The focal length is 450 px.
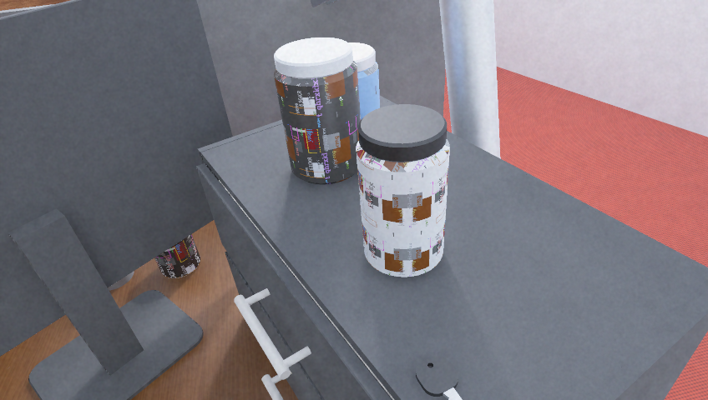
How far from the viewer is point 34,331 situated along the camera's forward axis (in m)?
0.591

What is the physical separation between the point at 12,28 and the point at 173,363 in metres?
0.486

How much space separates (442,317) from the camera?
1.142ft

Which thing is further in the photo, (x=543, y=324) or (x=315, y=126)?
(x=315, y=126)

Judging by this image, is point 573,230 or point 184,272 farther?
point 184,272

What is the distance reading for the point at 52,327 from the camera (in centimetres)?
77.0

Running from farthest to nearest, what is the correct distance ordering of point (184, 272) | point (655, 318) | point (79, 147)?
point (184, 272) > point (79, 147) > point (655, 318)

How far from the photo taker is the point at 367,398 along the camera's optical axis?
32.1 centimetres

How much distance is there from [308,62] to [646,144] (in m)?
2.416

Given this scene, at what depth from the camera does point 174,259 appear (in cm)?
80.9

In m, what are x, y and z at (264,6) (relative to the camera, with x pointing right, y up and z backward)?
(-0.186, 0.402, -0.942)

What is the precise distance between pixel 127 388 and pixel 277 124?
438 millimetres

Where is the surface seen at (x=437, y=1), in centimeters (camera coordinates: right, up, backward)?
(18.5, 44.2, -101.0)

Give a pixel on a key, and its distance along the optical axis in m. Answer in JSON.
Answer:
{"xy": [437, 377], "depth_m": 0.305}

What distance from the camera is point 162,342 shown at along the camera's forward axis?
71.6 cm

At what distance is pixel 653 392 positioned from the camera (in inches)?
14.91

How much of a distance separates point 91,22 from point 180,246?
15.86 inches

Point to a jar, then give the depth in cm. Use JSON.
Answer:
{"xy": [403, 187], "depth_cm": 32.1}

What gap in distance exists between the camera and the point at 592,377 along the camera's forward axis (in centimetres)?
30.1
